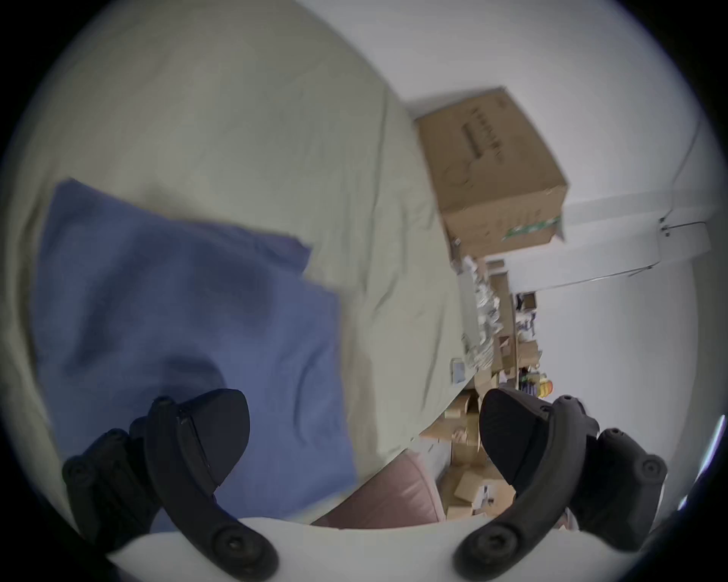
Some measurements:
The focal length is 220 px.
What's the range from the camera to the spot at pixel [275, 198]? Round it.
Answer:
Somewhere near 16cm.
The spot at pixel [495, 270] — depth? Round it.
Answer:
It's 245cm away.
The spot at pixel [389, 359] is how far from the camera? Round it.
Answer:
28cm or so.
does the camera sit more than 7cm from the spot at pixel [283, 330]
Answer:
yes
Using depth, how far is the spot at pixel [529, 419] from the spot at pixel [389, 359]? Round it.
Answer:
Approximately 24cm.
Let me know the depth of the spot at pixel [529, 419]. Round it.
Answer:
5cm, roughly.
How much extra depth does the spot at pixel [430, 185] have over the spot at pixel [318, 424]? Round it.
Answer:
Around 50cm deeper.
